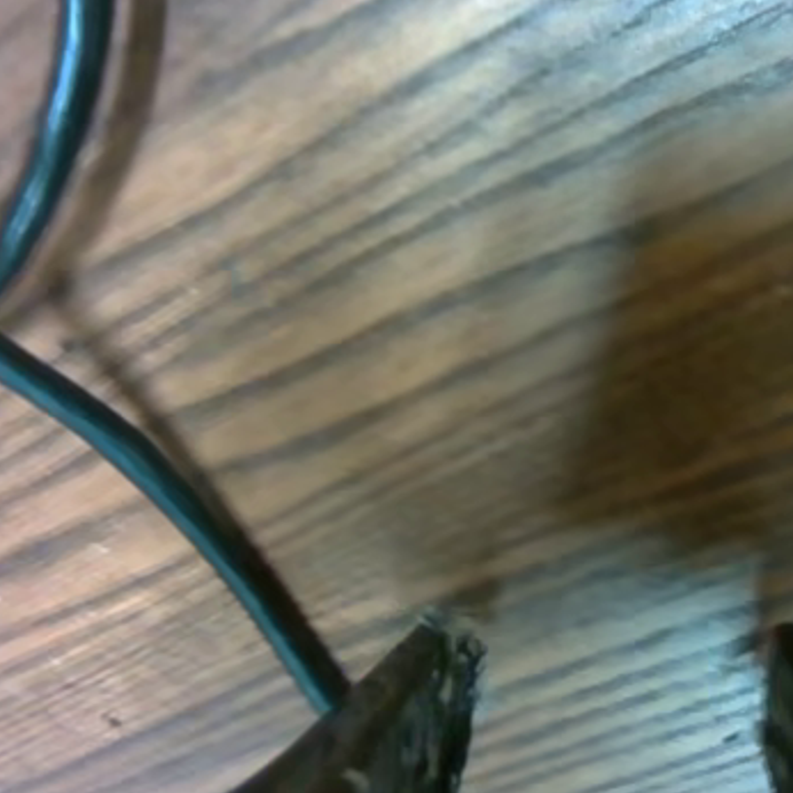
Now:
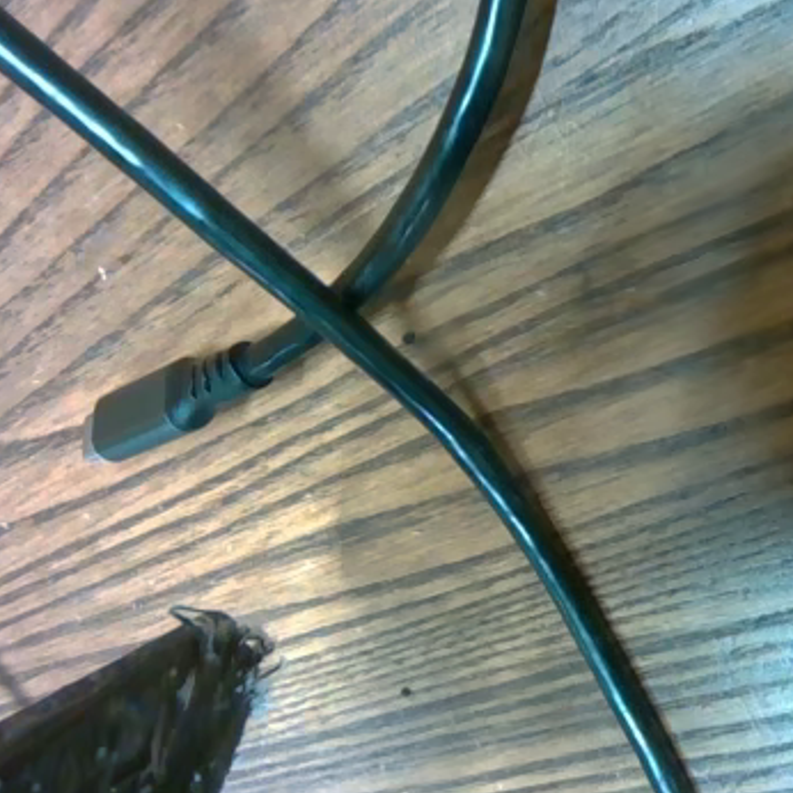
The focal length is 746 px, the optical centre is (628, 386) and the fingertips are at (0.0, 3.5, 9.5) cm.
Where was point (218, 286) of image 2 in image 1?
out of view
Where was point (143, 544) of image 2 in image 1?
out of view
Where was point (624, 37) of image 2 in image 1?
[236, 37]
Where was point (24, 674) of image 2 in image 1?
out of view
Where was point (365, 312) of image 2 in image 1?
out of view
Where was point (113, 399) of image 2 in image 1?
out of view
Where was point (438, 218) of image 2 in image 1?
[58, 220]
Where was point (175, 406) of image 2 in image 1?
out of view
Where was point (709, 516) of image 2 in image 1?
[382, 500]
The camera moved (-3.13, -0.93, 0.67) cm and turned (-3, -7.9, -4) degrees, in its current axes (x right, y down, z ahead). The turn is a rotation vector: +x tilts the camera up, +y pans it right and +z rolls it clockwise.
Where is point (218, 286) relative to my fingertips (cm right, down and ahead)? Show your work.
Match in image 1: out of view, so can't triangulate
Depth by eye: about 11.1 cm
Right of the camera = (x - centre x) * depth / focal length = (218 - 628) * 11.1 / 746 = -6.1 cm
Down from the camera = (y - centre y) * depth / focal length = (286 - 386) * 11.1 / 746 = -1.5 cm
From the fingertips = (right, down, depth) - fingertips = (-6.1, -1.5, 11.1) - (0.0, 3.5, 9.5) = (-6.1, -5.0, 1.6) cm
Would the fingertips close on that exact spot? no
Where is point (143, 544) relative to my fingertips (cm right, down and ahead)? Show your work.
Match in image 1: out of view, so can't triangulate
Depth by eye: about 13.2 cm
Right of the camera = (x - centre x) * depth / focal length = (143 - 628) * 13.2 / 746 = -8.6 cm
Down from the camera = (y - centre y) * depth / focal length = (544 - 386) * 13.2 / 746 = 2.8 cm
From the fingertips = (right, down, depth) - fingertips = (-8.6, 2.8, 13.2) - (0.0, 3.5, 9.5) = (-8.6, -0.7, 3.7) cm
Would the fingertips close on that exact spot? no
